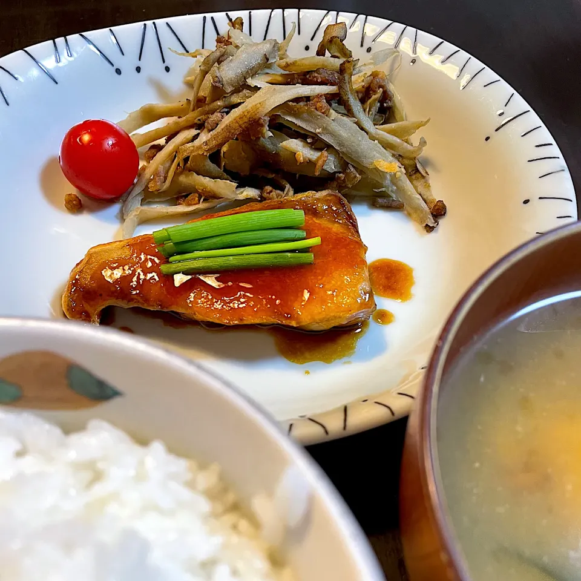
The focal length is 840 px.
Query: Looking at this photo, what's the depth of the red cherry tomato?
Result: 10.6 inches
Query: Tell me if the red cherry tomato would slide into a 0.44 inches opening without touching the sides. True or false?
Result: false
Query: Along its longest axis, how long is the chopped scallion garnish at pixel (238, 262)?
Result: 1.8 inches
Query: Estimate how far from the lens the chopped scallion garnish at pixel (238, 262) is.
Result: 9.8 inches
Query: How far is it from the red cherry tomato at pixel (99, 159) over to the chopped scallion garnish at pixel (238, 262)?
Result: 2.4 inches
